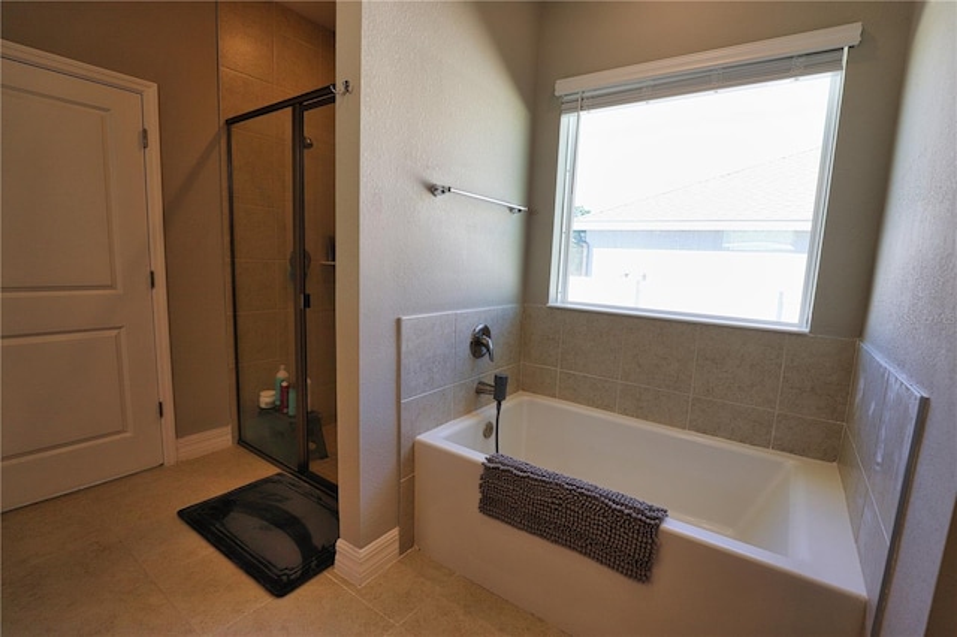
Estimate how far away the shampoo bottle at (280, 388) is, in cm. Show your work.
Edge pixels: (283, 365), (278, 406)
Real size ≈ 25.9 cm
Size in the image = √((283 − 278)² + (406 − 365)²) = 41 px
Focal length ≈ 420 px
Depth = focal length × real size ÷ size in the image = 420 × 25.9 ÷ 41 = 265.3 cm
